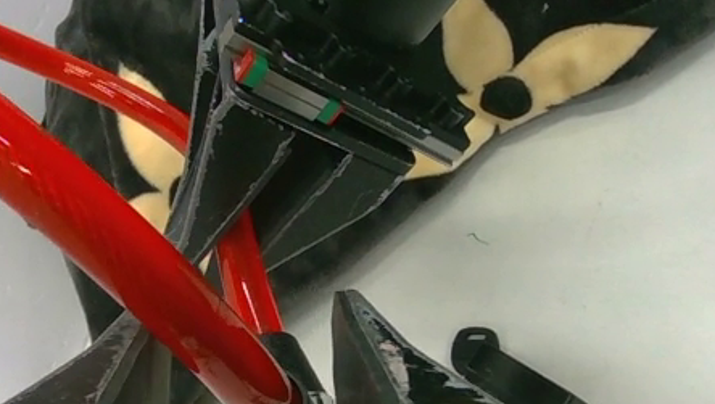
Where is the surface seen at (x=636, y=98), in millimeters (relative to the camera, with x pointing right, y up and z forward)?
(157, 58, 422)

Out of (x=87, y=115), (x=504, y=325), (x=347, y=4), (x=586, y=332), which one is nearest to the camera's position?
(x=347, y=4)

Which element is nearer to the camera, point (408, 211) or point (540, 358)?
point (540, 358)

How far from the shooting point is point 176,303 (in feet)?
0.335

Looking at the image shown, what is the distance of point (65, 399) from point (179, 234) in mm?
131

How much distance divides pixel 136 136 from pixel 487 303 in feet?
0.744

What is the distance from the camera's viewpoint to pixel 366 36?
0.197m

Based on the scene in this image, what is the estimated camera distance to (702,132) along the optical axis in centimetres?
38.7

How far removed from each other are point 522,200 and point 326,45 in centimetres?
26.9

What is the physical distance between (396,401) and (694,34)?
37.5 centimetres

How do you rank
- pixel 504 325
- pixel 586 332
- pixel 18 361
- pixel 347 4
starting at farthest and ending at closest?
pixel 18 361 > pixel 504 325 > pixel 586 332 > pixel 347 4

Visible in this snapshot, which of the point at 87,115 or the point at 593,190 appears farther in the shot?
the point at 87,115

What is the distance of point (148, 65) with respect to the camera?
0.411 meters

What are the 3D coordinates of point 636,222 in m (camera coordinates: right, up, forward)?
(0.142, -0.011, 0.381)

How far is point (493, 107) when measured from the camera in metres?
0.440

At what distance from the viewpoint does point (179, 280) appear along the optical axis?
0.103 meters

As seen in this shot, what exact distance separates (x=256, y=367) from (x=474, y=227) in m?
0.335

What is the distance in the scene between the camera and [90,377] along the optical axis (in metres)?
0.092

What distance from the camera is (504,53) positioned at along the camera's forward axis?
419 mm

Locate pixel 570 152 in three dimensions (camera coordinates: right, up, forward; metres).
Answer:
(0.123, 0.029, 0.429)

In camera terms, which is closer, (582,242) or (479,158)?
(582,242)

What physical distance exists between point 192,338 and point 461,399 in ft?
0.137

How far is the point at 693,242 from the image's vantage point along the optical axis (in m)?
0.359
